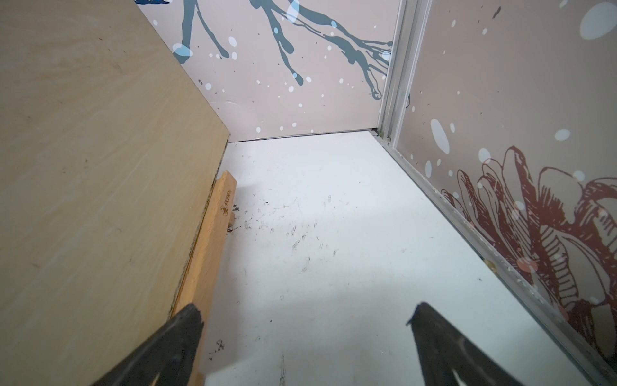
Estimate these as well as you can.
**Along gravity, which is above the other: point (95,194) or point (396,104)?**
point (95,194)

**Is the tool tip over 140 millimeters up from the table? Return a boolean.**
false

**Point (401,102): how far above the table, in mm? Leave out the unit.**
49

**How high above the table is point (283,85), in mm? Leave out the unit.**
82

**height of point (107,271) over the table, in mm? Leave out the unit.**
92

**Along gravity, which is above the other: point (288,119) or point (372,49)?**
point (372,49)

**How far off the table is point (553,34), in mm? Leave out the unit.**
178

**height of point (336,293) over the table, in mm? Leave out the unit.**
0

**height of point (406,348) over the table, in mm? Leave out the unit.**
0

